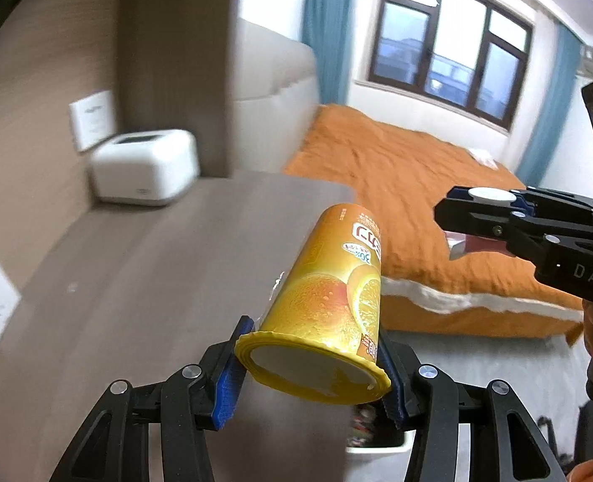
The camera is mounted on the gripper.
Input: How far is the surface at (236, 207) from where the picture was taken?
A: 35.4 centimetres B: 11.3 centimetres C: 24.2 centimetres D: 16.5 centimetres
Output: A
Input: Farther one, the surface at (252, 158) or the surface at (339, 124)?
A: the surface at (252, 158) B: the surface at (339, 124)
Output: B
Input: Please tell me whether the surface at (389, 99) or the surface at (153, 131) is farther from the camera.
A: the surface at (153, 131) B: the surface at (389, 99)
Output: B
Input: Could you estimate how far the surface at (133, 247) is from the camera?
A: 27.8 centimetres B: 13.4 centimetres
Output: A
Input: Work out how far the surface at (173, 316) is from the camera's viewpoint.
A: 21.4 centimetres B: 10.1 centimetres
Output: A
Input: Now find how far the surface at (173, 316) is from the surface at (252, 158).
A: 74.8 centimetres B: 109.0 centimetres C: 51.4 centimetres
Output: C
